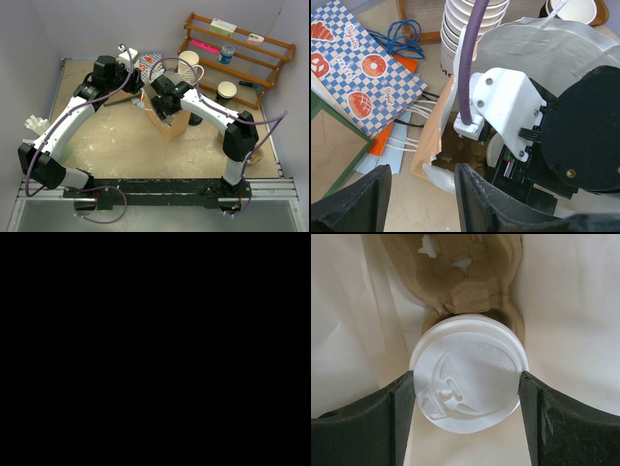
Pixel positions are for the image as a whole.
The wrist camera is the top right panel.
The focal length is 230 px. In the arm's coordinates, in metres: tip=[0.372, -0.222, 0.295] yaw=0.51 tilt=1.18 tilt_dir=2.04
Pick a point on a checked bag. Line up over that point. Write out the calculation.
Checked bag: pixel (356, 69)
Spot straight below the gripper: (415, 197)
Offset right in the image ≈ -0.120 m
Offset up in the image ≈ 0.223 m
Image right, in the arm's axes = (cos(yaw), sin(yaw)) = (cos(0.51), sin(0.51)) = (0.873, 0.488)
Image up, in the arm's axes = (-sin(yaw), cos(yaw)) = (-0.488, 0.873)
Move = offset right × image right + offset up × image up = -0.120 × (0.873, 0.488) + 0.223 × (-0.488, 0.873) = (-0.214, 0.136) m
Target = tip + move = (0.372, -0.222) + (-0.214, 0.136) = (0.158, -0.086) m
Length of the move = √((-0.214)² + 0.136²) = 0.254 m
Lined up already (within 0.02 m)? 0.254 ≥ 0.02, so no
